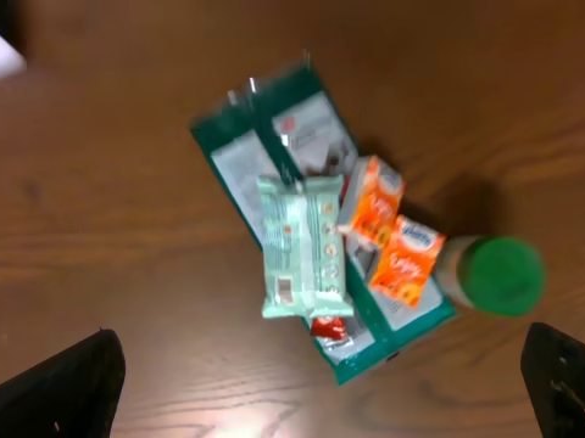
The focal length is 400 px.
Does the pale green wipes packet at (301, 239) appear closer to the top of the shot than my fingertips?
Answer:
yes
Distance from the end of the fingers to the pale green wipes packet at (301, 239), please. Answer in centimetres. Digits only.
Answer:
27.2
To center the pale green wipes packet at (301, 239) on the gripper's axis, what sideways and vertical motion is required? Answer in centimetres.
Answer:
left 1.5, down 9.9
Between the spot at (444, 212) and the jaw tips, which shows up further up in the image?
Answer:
the spot at (444, 212)
